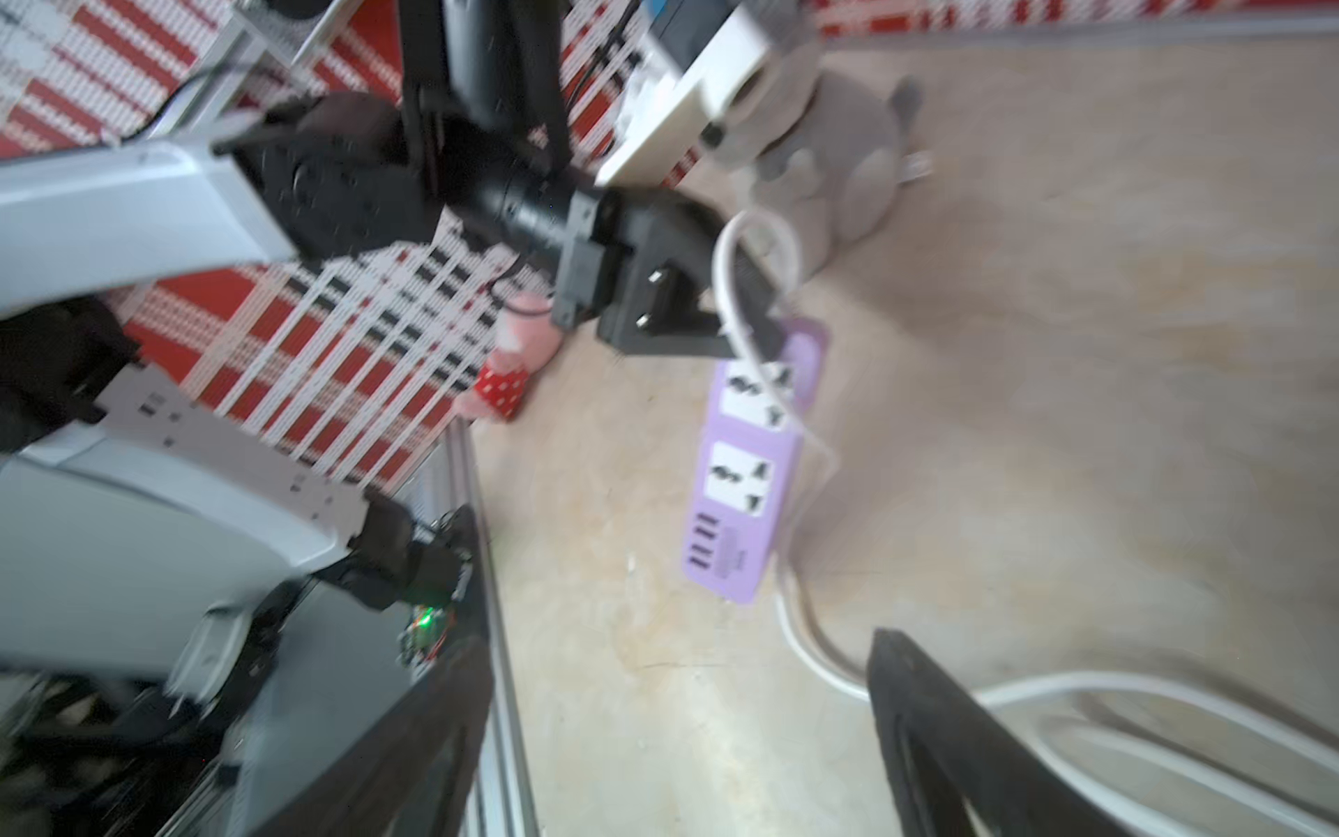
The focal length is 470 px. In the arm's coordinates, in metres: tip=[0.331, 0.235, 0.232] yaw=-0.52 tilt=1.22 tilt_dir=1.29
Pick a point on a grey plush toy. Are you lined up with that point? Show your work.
Grey plush toy: at (833, 160)
Spot straight below the gripper: (915, 767)
Offset right in the picture ≈ 0.068 m, ignoring height (the point only appears left of the landing spot because of the viewpoint)
Offset up in the picture ≈ 0.362 m
Picture right, in the arm's axes = (cos(yaw), sin(yaw)) = (cos(-0.52), sin(-0.52)) = (0.868, -0.497)
Picture up, in the arm's axes = (-sin(yaw), cos(yaw)) = (0.497, 0.868)
Move = offset right × picture right + offset up × picture up = 0.068 × (0.868, -0.497) + 0.362 × (0.497, 0.868) = (0.239, 0.280) m
New position = tip + move = (0.331, 0.235) + (0.239, 0.280) = (0.570, 0.515) m
Length of the move = √(0.239² + 0.280²) = 0.368 m
Lined up (within 0.02 m)? 0.368 ≥ 0.02, so no
